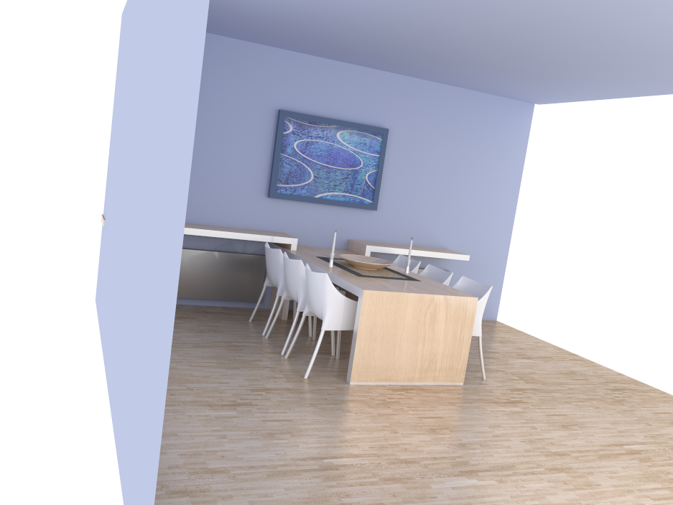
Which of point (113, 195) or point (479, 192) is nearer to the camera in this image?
point (113, 195)

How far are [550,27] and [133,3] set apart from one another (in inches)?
114

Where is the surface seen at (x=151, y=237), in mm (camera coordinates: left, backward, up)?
(745, -2553, 60)

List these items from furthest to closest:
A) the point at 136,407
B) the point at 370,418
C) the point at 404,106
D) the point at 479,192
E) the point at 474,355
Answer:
1. the point at 479,192
2. the point at 404,106
3. the point at 474,355
4. the point at 370,418
5. the point at 136,407

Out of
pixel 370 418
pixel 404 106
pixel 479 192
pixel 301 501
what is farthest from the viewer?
pixel 479 192

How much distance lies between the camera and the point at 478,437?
4035 mm

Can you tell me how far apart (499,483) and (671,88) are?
4211 mm

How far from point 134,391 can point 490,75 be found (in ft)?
16.4

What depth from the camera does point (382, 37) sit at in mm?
5365

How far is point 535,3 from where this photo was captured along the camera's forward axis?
390cm

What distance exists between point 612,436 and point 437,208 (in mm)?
3613

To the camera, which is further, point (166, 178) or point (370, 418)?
point (370, 418)

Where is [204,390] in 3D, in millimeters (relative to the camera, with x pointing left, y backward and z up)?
(868, -4163, -906)

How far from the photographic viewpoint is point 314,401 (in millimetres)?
4241

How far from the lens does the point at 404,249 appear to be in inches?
270

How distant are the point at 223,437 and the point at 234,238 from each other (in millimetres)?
2901

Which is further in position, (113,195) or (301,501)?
(113,195)

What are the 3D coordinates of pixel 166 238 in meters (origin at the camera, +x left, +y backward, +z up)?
(0.57, -2.15, 0.05)

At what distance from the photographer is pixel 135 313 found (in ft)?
9.37

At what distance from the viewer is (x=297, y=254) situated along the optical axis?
6.09m

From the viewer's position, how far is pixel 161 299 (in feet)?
7.05

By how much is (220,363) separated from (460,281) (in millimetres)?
2230

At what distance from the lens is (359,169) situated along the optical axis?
6930 mm
